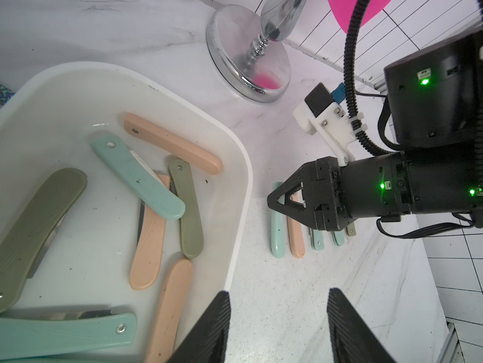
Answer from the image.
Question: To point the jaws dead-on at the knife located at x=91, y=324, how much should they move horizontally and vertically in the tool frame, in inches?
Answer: Left by 5.2 inches, down by 2.6 inches.

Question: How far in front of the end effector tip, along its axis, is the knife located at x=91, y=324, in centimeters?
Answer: About 2.7 centimeters.

